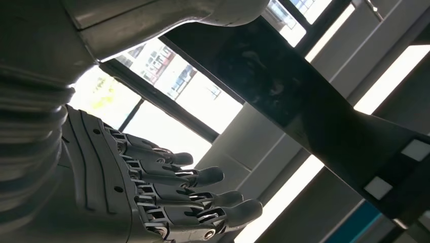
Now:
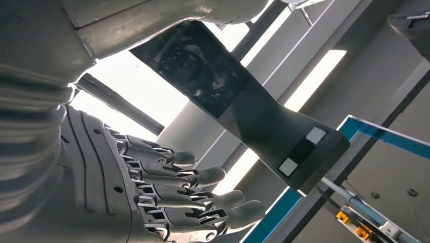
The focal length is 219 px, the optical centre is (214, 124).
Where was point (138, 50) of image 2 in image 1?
[202, 58]
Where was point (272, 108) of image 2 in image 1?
[349, 116]
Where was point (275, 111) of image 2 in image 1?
[353, 119]
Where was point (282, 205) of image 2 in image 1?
[351, 225]
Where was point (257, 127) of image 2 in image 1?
[331, 138]
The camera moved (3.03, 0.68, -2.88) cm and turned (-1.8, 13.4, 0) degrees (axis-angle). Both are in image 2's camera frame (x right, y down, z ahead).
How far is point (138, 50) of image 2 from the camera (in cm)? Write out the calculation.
Match in image 1: (202, 58)
Lens distortion: small
Without the rotation = (202, 58) rotated by (1.8, -13.4, 0) degrees = (149, 47)
Parallax in x = 149 − 138 = 11 px
Pixels from centre = 149 − 214 = -65 px
Depth = (focal length × move right − pixels from centre × move ahead) ÷ parallax = (219 × 3.03 − (-65) × (-2.88)) ÷ 11 = (663.57 − 187.2) ÷ 11 = 476.37 ÷ 11 = 43.3 cm
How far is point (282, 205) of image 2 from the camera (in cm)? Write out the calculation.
Match in image 1: (351, 225)
Lens distortion: small
Without the rotation = (351, 225) rotated by (1.8, -13.4, 0) degrees = (287, 207)
Parallax in x = 287 − 282 = 5 px, too small to triangulate
Depth ≈ 157.1 cm
